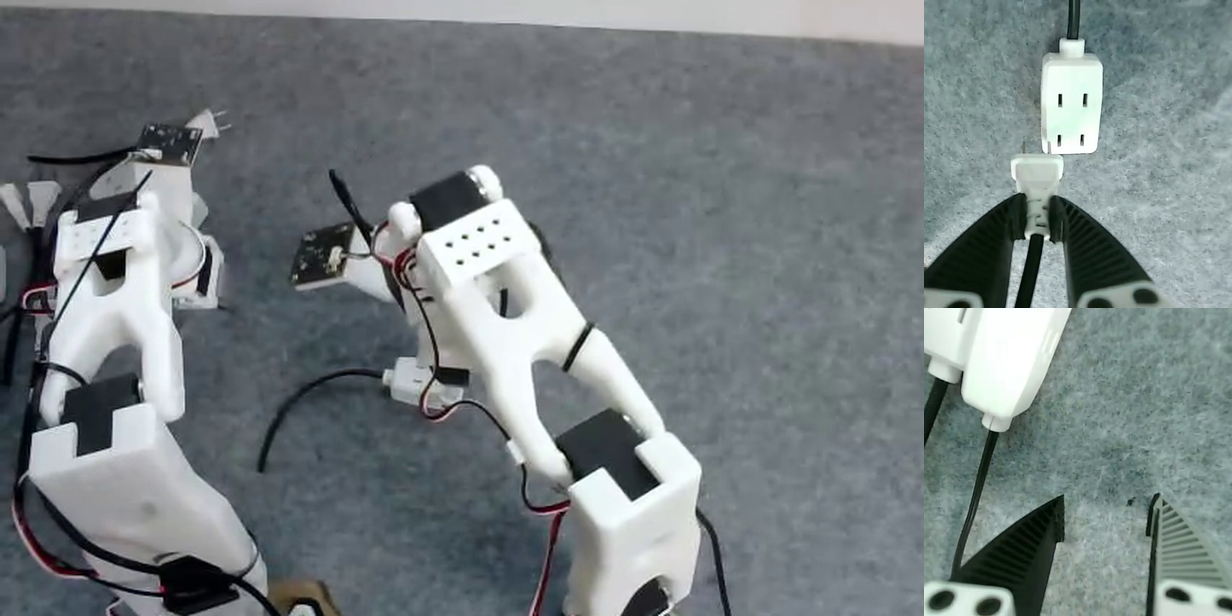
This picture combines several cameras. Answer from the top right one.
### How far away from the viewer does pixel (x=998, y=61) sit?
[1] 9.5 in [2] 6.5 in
2

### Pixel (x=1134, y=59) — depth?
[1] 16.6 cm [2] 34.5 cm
1

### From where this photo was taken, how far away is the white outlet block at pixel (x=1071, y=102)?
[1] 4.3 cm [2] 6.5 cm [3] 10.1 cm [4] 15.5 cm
4

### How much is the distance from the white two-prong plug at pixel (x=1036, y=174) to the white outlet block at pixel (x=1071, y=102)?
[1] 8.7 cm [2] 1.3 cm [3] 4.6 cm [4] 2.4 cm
3

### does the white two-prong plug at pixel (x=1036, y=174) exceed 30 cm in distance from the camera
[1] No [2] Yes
1

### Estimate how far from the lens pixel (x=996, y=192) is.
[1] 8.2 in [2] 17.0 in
1

